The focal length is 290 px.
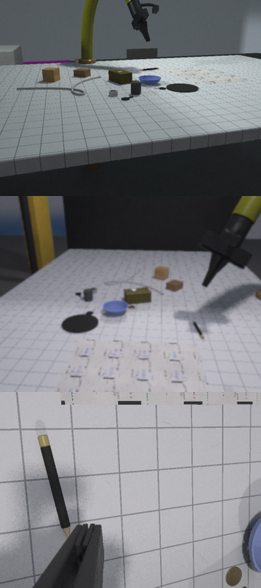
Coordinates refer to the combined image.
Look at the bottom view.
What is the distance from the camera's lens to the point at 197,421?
0.29 metres

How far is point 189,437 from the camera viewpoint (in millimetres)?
287

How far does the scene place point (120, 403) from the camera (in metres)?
0.25

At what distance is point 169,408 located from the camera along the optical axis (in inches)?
10.80

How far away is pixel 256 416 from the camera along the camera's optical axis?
31.9cm

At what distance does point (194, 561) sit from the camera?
12.20 inches

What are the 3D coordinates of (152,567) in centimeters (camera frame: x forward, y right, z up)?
(29.0, 2.3, -7.8)

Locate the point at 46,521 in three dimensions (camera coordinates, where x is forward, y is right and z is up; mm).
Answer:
(242, -70, -26)

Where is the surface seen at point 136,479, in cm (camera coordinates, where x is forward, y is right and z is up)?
(27.0, 0.6, 1.0)

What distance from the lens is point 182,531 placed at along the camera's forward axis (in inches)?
11.75

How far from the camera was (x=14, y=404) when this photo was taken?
22.2 cm

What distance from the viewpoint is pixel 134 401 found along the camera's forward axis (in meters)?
0.26

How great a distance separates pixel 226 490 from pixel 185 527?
0.06 meters
